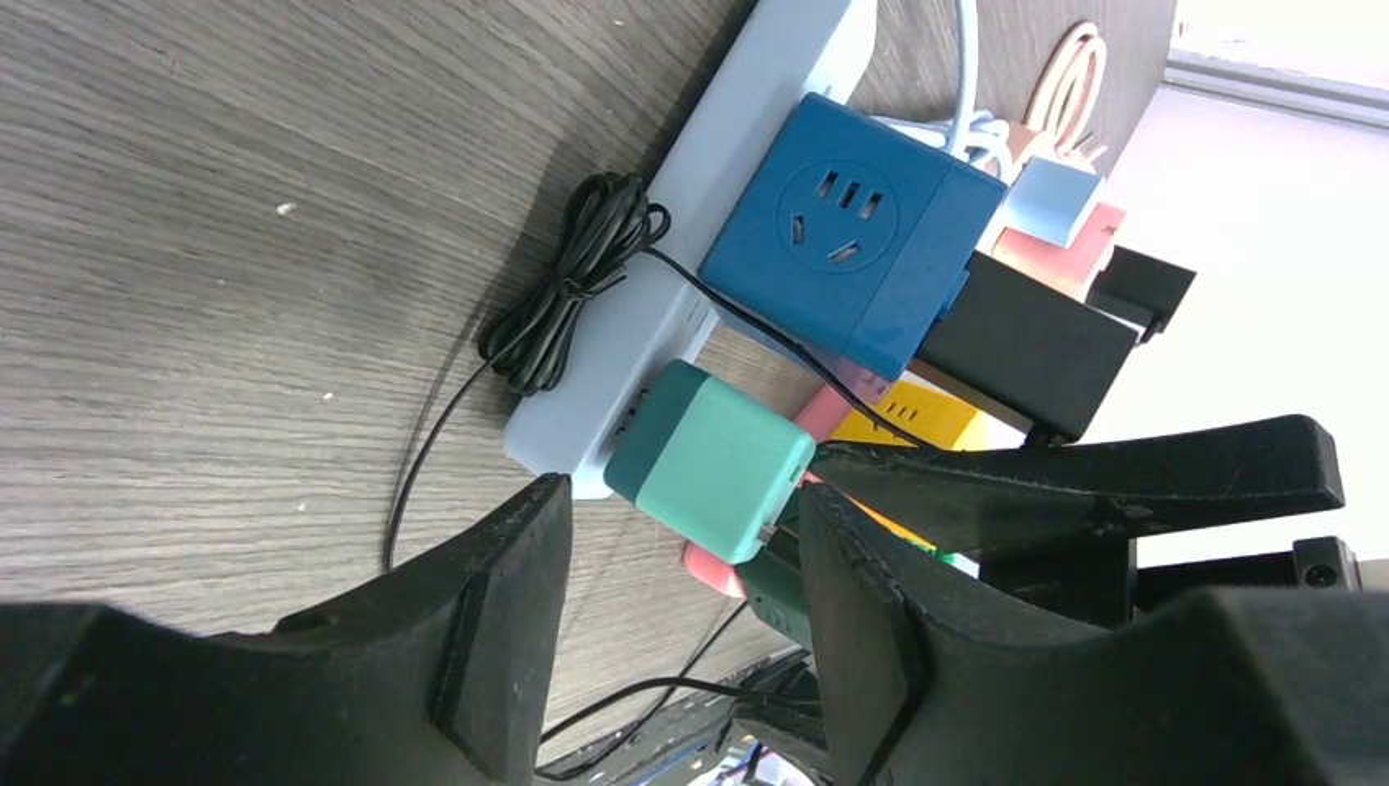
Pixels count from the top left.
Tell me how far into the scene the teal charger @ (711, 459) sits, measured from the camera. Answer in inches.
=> Along the camera's viewing axis, the teal charger @ (711, 459) is 7.3 in out.
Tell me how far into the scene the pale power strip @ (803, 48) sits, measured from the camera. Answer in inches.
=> Along the camera's viewing axis, the pale power strip @ (803, 48) is 7.7 in out.
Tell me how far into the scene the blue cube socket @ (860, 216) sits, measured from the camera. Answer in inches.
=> Along the camera's viewing axis, the blue cube socket @ (860, 216) is 7.1 in out.
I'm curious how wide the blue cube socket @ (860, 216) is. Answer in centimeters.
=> In reality, the blue cube socket @ (860, 216) is 6.0 cm wide.
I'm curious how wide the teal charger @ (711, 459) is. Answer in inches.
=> The teal charger @ (711, 459) has a width of 1.8 in.
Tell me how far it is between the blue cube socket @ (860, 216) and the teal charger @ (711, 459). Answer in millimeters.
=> The estimated distance from the teal charger @ (711, 459) to the blue cube socket @ (860, 216) is 73 mm.
